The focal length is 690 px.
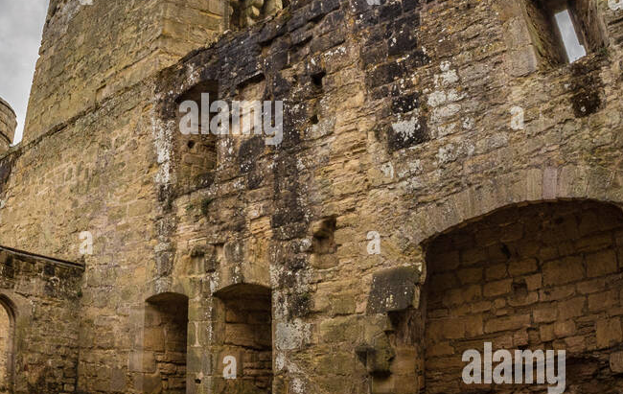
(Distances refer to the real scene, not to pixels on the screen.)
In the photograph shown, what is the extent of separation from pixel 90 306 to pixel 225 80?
407 centimetres

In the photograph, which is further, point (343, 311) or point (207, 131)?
point (207, 131)

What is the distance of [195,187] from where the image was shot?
962cm

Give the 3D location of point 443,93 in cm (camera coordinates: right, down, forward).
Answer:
(138, -111, 757)

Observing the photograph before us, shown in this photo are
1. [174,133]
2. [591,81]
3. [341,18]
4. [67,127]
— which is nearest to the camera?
[591,81]

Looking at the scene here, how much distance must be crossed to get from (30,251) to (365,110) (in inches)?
260

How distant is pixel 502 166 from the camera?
23.0 ft

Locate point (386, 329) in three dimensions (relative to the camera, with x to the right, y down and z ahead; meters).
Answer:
(0.73, 1.33, 7.22)

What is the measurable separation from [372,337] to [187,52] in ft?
21.0

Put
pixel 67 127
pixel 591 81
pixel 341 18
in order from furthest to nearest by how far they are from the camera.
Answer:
pixel 67 127 > pixel 341 18 > pixel 591 81

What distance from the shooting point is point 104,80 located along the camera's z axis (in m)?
12.4

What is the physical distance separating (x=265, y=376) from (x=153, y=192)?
10.4 feet

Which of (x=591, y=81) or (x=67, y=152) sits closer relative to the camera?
(x=591, y=81)

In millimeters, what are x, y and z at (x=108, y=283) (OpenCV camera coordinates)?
(-3117, 1323, 10412)

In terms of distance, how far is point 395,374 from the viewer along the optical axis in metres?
7.11

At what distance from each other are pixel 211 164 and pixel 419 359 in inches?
172

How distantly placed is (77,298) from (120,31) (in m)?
5.07

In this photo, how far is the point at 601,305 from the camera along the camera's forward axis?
7.14m

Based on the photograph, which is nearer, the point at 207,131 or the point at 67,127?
the point at 207,131

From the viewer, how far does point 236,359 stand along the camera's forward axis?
8.82 m

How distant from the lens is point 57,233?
38.6ft

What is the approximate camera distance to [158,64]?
11340mm

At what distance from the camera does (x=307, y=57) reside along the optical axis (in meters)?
8.91
